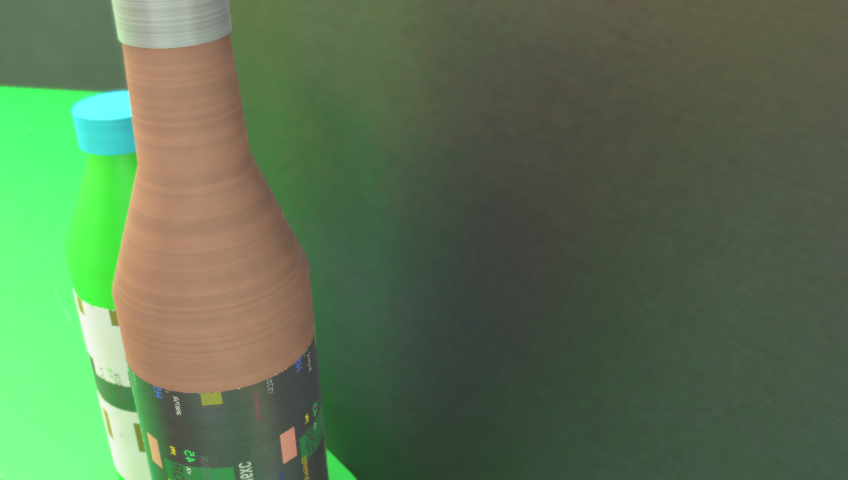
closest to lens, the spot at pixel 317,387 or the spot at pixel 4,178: the spot at pixel 317,387
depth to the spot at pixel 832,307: 177 millimeters
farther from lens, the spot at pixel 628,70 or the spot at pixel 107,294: the spot at pixel 107,294
